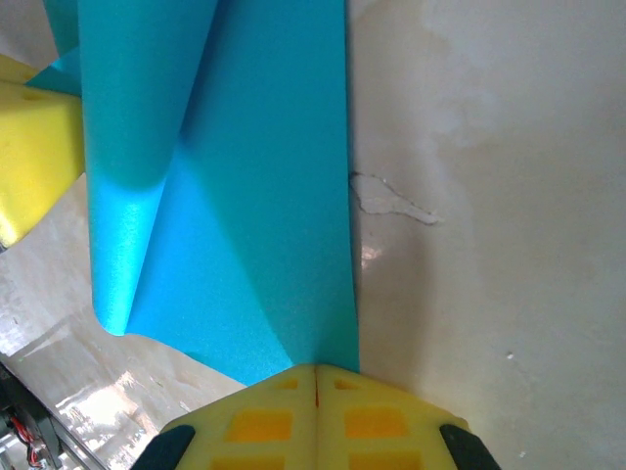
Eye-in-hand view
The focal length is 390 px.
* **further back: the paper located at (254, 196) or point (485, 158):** paper located at (254, 196)
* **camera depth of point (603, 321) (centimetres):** 5.2
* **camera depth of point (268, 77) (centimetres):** 6.9
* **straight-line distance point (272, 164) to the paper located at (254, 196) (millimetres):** 9
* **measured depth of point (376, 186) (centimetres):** 6.6
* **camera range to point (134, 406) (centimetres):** 18.4
